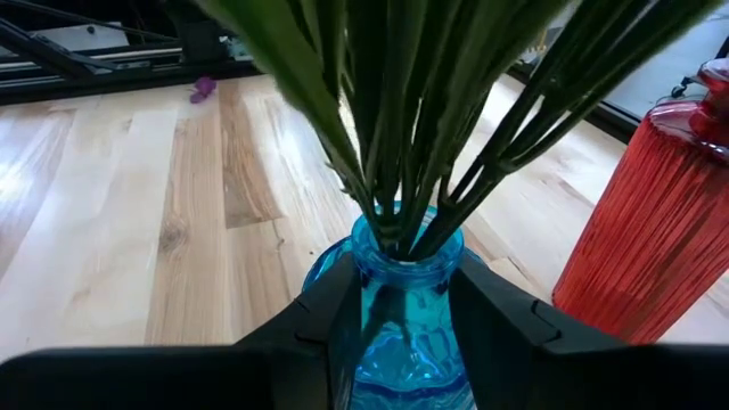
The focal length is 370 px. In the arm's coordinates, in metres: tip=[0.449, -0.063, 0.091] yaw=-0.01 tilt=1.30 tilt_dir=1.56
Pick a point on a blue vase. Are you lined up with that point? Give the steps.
Blue vase: pixel (406, 341)
Where the gripper would land, going straight down: below the picture
Gap right in the picture: about -0.001 m
Gap up in the picture: about -0.020 m (as if seen from straight overhead; perspective puts the point's pixel above the landing spot)
Picture right, in the arm's axes = (cos(yaw), sin(yaw)) = (cos(-0.01), sin(-0.01)) = (1.000, -0.010)
Picture up, in the arm's axes = (-sin(yaw), cos(yaw)) = (0.010, 1.000)
Move = gap right * picture right + gap up * picture up = -0.001 * (1.000, -0.010) + (-0.020) * (0.010, 1.000) = (-0.001, -0.020) m
Goal = tip + move = (0.449, -0.063) + (-0.001, -0.020) = (0.448, -0.083) m
Distance to move = sqrt((-0.001)^2 + (-0.020)^2) = 0.02002 m
Lined up (within 0.02 m)? 0.02002 >= 0.02, so no
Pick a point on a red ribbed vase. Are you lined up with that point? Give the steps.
Red ribbed vase: pixel (660, 228)
Where the gripper would land, going straight down: below the picture
Gap right in the picture: about 0.102 m
Gap up in the picture: about 0.032 m
Picture right, in the arm's axes = (cos(yaw), sin(yaw)) = (cos(-0.01), sin(-0.01)) = (1.000, -0.010)
Picture up, in the arm's axes = (-sin(yaw), cos(yaw)) = (0.010, 1.000)
Move = gap right * picture right + gap up * picture up = 0.102 * (1.000, -0.010) + 0.032 * (0.010, 1.000) = (0.102, 0.031) m
Goal = tip + move = (0.449, -0.063) + (0.102, 0.031) = (0.551, -0.032) m
Distance to move = sqrt(0.102^2 + 0.031^2) = 0.107 m
Lined up (within 0.02 m)? 0.107 >= 0.02, so no
